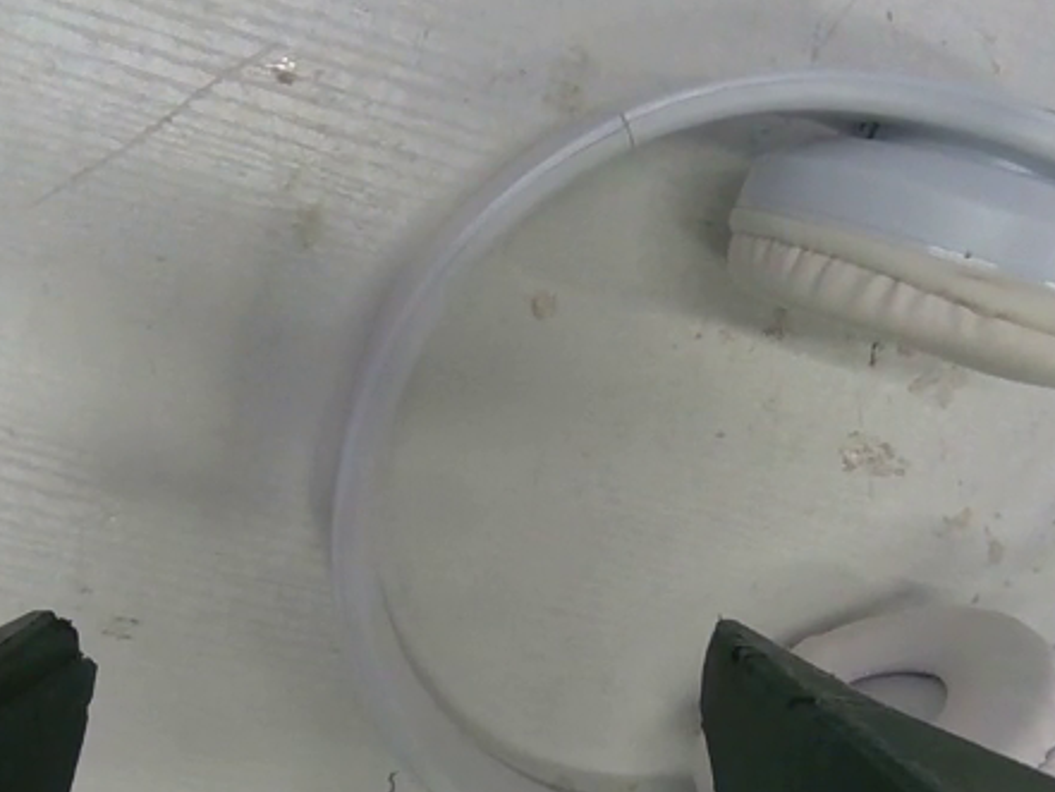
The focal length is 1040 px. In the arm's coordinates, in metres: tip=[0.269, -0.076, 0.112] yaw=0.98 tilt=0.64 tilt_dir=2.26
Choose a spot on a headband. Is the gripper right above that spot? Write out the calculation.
Headband: at (362, 529)
Going straight down, the gripper lands at: (314, 472)
Offset right in the picture: about 0.011 m
Offset up in the picture: about -0.014 m
Picture right, in the arm's axes = (cos(yaw), sin(yaw)) = (cos(0.98), sin(0.98)) = (0.557, 0.830)
Picture up, in the arm's axes = (-sin(yaw), cos(yaw)) = (-0.830, 0.557)
Move = offset right * picture right + offset up * picture up = 0.011 * (0.557, 0.830) + (-0.014) * (-0.830, 0.557) = (0.018, 0.001) m
Target = tip + move = (0.269, -0.076) + (0.018, 0.001) = (0.287, -0.075) m
Distance to move = sqrt(0.018^2 + 0.001^2) = 0.018 m
Lined up (within 0.02 m)? 0.018 < 0.02, so yes
